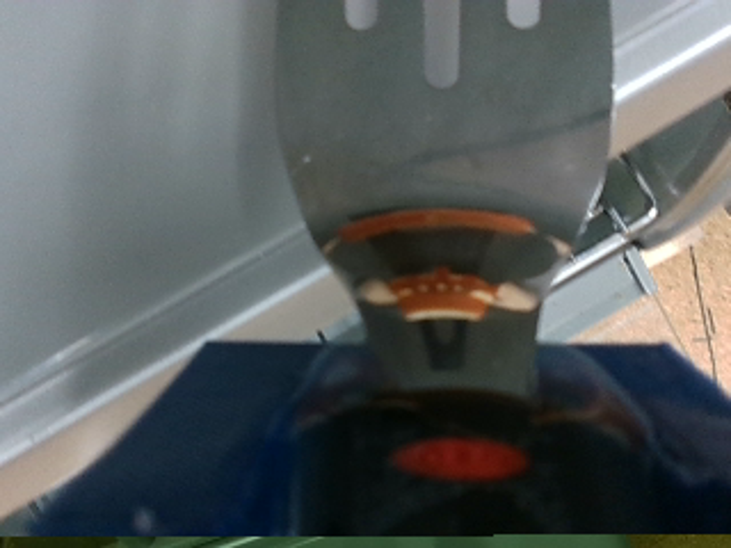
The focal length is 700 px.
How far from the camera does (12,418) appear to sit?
0.430ft

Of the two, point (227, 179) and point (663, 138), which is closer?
point (227, 179)

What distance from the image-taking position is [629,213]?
25.2 centimetres

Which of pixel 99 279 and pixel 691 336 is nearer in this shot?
pixel 99 279

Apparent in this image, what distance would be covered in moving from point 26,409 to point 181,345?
3.1 centimetres

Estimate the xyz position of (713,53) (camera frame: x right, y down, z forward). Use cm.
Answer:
(6.7, -4.4, 14.0)

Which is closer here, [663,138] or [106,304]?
[106,304]

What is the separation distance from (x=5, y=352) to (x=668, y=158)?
0.670 ft

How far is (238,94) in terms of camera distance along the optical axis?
0.135m

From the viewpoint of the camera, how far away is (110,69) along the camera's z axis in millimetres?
136

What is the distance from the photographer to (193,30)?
0.137 m

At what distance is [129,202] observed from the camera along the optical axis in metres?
0.133

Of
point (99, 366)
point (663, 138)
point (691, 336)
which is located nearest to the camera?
point (99, 366)

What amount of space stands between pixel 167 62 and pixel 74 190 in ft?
0.100

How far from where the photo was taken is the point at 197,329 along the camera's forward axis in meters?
0.131

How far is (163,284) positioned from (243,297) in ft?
0.050

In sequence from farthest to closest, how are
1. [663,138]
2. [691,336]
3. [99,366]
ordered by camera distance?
[691,336] → [663,138] → [99,366]

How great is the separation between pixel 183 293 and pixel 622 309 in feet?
0.758

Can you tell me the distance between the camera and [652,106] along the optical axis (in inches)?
5.71

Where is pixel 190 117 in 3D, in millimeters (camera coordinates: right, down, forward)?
(-36, -30, 135)

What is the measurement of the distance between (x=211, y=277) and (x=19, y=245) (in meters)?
0.037

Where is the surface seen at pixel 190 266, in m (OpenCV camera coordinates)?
(-0.035, -0.001, 0.132)

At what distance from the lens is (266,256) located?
0.132 metres
